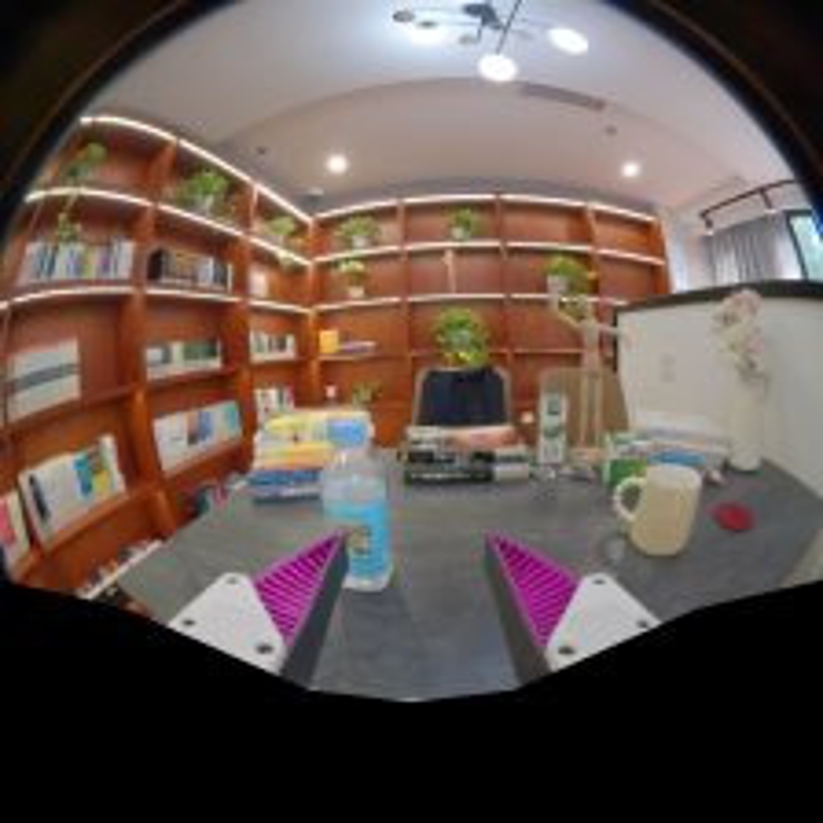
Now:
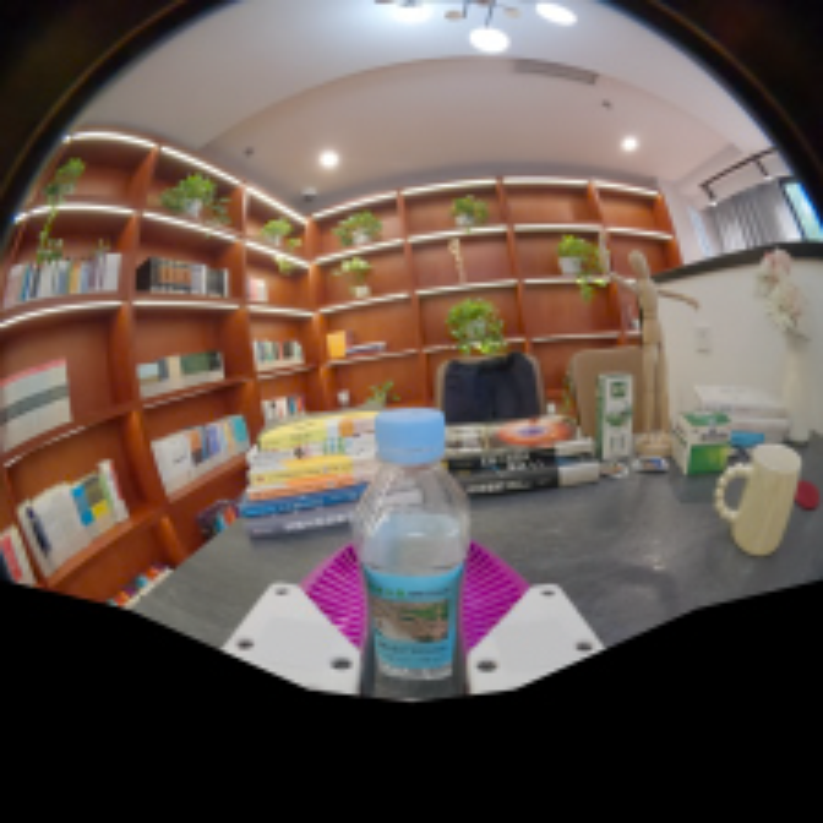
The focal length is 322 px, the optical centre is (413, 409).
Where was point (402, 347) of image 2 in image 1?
[390, 349]
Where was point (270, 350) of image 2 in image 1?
[265, 343]
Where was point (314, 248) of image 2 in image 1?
[315, 247]
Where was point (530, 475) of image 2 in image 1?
[470, 470]
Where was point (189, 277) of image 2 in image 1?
[196, 269]
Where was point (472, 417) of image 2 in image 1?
[442, 420]
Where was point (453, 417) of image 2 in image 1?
[425, 419]
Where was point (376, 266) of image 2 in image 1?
[372, 269]
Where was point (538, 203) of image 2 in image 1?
[533, 221]
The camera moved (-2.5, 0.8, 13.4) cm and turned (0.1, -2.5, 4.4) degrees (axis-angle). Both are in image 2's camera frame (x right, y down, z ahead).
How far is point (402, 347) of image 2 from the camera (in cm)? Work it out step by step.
In image 1: (390, 349)
Lens distortion: small
Without the rotation = (390, 349) rotated by (-0.1, 2.5, -4.4) degrees = (400, 351)
Shift in y = 351 - 347 = 4 px, too small to triangulate
Depth by eye: about 251.3 cm
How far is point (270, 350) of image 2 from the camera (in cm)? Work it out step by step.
In image 1: (265, 343)
Lens distortion: too large to triangulate
Depth by eye: about 207.4 cm
